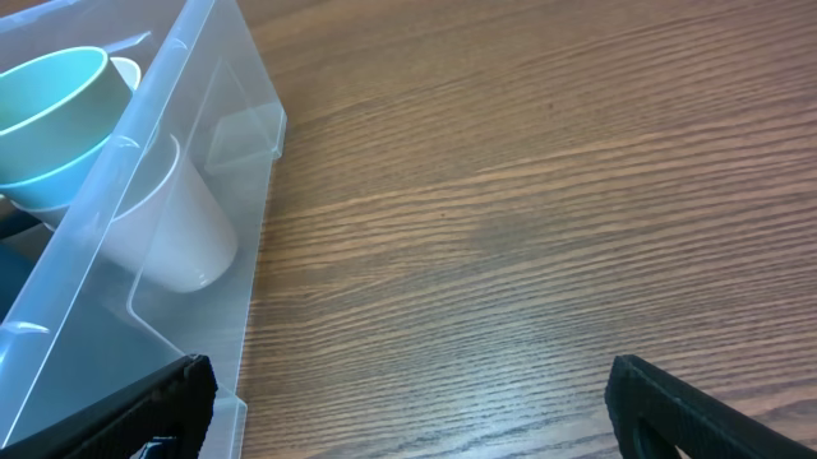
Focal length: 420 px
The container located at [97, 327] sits 111 mm from the gripper's fingertips.
